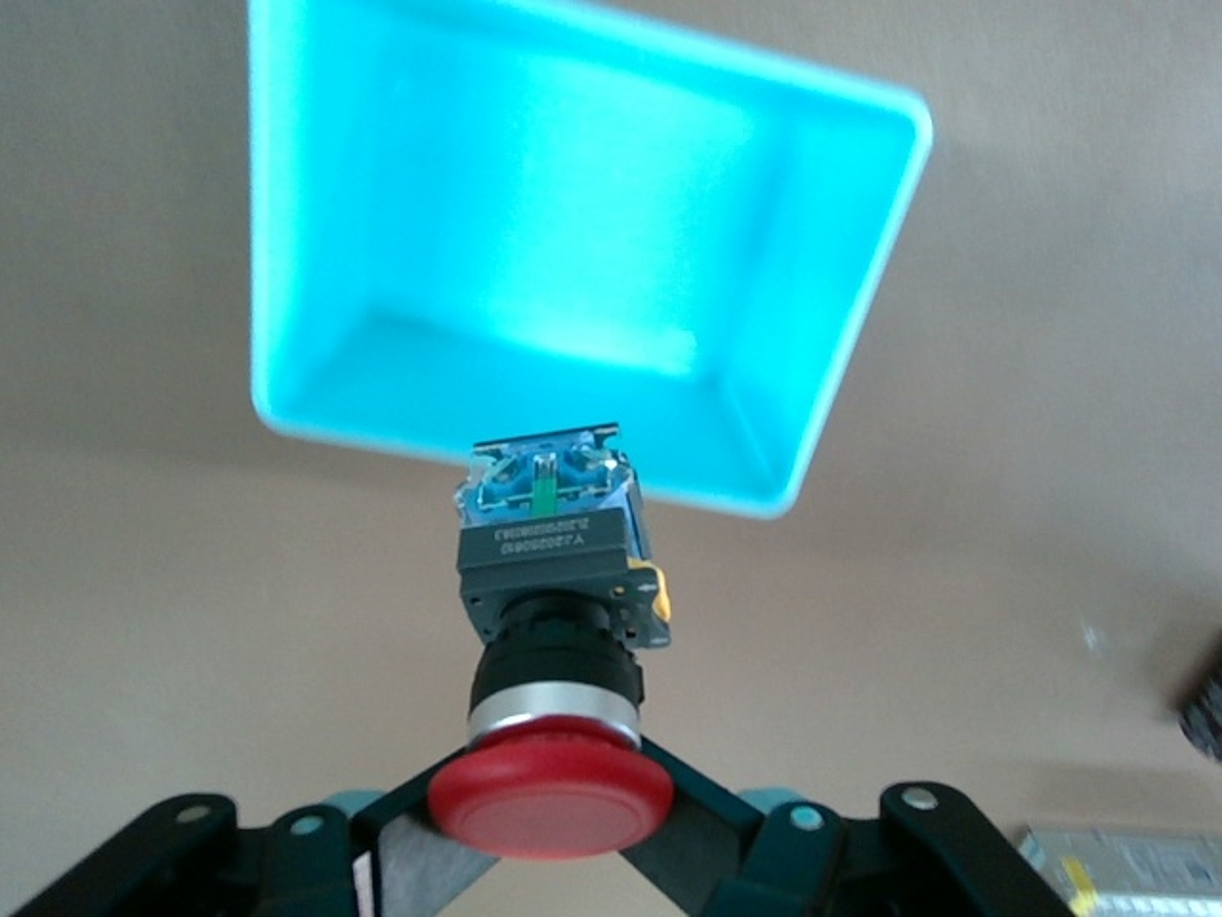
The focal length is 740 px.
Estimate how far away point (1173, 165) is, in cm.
23.6
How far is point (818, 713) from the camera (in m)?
0.348
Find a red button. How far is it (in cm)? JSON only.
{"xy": [558, 788], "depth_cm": 10.4}
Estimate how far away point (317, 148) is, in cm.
18.4
